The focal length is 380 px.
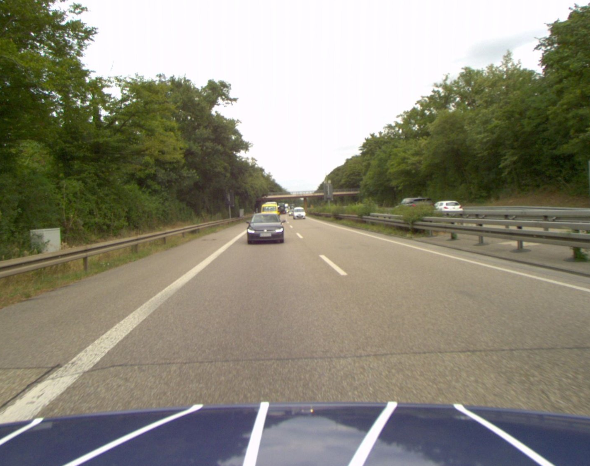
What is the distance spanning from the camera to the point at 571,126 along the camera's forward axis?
34.6 m

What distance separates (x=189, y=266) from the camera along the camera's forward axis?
37.2 ft

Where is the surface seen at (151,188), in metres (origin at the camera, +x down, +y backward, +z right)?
(-3.49, -28.43, -11.26)

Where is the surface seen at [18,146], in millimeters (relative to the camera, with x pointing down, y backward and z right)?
(-3034, -12322, -9726)

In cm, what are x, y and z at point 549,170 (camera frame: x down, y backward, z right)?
(-637, -3971, 2526)

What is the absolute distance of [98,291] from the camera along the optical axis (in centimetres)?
784

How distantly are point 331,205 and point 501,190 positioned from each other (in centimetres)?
1895

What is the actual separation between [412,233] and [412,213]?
1.48 m

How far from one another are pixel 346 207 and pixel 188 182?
15593 millimetres

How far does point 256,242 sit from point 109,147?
31.0 ft

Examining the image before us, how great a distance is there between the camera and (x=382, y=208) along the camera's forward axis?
24214 mm

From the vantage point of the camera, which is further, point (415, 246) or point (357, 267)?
point (415, 246)

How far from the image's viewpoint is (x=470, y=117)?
42.9 meters

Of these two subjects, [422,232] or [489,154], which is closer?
[422,232]

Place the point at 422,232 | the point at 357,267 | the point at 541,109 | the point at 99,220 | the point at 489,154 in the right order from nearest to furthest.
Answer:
1. the point at 357,267
2. the point at 422,232
3. the point at 99,220
4. the point at 541,109
5. the point at 489,154

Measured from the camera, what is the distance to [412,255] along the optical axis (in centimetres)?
1044

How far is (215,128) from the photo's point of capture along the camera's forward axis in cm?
3669

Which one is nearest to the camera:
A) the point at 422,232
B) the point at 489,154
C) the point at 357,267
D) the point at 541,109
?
the point at 357,267

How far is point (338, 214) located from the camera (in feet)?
124

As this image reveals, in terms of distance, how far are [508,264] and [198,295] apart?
691cm

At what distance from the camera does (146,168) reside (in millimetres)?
22952

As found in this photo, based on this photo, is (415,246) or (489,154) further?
(489,154)

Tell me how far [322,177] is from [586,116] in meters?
32.7
